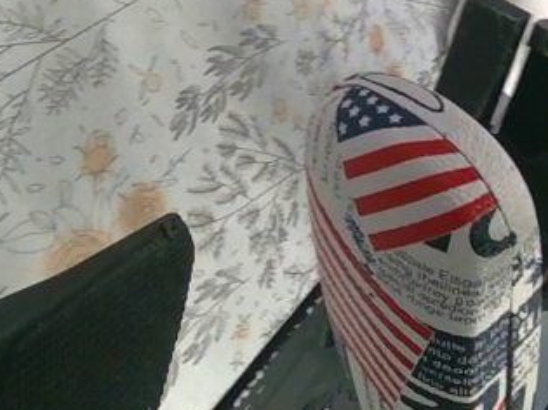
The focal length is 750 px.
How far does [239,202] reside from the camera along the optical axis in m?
0.433

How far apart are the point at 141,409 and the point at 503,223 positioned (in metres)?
0.073

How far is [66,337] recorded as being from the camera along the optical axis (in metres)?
0.104

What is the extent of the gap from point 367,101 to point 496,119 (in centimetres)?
12.3

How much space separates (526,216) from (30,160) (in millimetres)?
237

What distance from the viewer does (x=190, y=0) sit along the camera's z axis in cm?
39.9

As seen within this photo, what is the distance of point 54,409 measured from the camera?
102mm

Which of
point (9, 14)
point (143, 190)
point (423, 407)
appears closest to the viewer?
point (423, 407)

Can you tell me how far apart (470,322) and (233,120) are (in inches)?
11.45

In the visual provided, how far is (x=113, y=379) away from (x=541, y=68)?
186 millimetres

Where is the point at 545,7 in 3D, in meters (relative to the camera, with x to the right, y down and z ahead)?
(0.247, -0.180, 0.642)

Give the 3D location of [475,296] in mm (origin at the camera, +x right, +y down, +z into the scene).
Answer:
(41, 19, 148)

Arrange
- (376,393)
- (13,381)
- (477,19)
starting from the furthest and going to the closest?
1. (477,19)
2. (376,393)
3. (13,381)

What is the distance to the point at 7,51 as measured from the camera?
323 mm

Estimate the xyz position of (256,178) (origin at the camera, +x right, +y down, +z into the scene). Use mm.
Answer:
(-8, -16, 443)

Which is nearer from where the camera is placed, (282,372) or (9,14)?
(9,14)

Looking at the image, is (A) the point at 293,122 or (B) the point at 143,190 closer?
(B) the point at 143,190

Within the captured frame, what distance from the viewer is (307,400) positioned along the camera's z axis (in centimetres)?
47.8

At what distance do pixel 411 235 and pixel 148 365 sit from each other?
0.055 m

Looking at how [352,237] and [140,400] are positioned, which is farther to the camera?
[352,237]

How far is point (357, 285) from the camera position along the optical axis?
178mm

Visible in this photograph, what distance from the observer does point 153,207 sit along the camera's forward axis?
1.260 feet

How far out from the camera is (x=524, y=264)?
0.506ft
